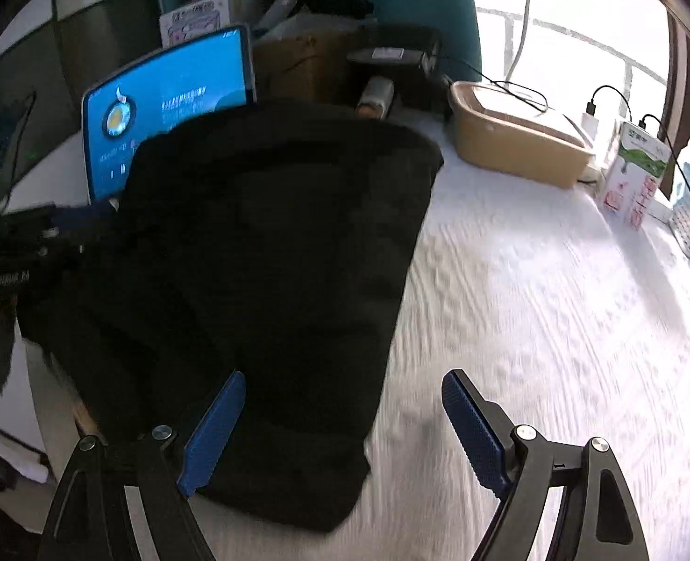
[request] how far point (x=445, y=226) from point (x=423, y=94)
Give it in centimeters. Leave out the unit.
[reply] 19.3
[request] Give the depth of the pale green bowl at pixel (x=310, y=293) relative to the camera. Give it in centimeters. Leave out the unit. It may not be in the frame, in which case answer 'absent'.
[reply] absent
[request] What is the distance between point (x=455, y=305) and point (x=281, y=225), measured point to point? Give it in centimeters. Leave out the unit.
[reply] 10.0
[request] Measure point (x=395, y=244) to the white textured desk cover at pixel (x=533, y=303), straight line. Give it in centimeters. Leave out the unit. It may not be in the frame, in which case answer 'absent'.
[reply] 9.5
